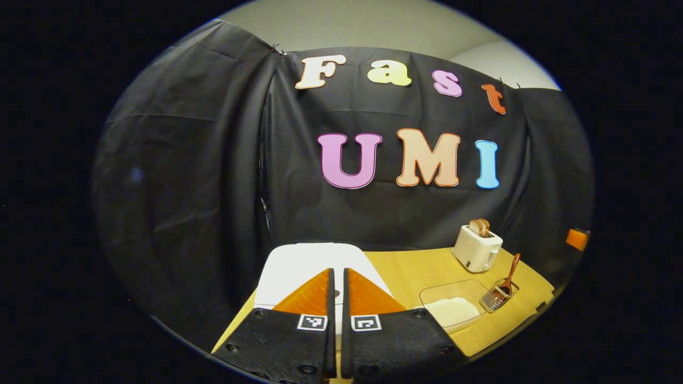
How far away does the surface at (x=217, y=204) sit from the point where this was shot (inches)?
Approx. 20.0 in
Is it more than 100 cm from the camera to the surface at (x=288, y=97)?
No
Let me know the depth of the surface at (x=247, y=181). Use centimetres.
Approx. 66.9 cm
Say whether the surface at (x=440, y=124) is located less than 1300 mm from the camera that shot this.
Yes
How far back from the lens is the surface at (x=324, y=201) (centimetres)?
Approx. 79.9 cm
